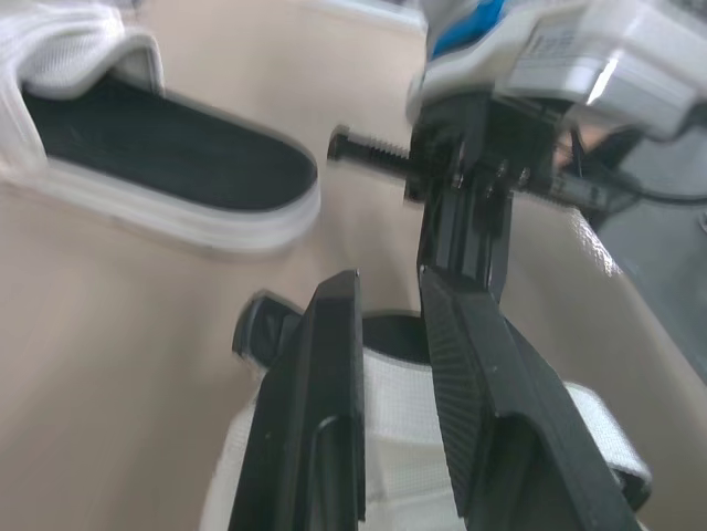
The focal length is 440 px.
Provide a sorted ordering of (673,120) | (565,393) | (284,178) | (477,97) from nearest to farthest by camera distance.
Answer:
(565,393) < (673,120) < (477,97) < (284,178)

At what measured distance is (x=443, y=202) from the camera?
0.164m

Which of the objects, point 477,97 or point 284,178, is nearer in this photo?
point 477,97

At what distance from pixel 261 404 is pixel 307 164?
175 mm

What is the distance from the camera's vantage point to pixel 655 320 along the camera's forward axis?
0.271 meters

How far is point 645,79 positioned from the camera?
104mm

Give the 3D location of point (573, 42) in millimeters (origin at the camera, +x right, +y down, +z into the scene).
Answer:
(55, -55, 109)

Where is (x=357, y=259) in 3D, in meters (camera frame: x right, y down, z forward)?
(0.001, 0.000, 0.237)

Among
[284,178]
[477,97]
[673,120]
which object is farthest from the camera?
[284,178]

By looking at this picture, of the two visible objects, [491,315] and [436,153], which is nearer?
[491,315]

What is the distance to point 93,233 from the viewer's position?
0.206m

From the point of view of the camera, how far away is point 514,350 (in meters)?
0.066

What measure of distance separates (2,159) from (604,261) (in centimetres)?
35.1

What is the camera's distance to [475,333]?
0.220 feet

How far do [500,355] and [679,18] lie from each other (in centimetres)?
9.7

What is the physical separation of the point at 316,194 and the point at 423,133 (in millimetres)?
65

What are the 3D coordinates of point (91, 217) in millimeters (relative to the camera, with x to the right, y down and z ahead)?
(-130, -21, 212)

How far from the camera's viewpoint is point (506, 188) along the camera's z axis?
16.0 cm

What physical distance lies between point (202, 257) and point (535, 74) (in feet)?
0.541

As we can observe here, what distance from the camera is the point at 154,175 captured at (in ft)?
0.630

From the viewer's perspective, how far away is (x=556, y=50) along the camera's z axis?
11.3 centimetres

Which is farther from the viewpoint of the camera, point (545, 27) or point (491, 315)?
point (545, 27)

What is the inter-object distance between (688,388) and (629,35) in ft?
0.713
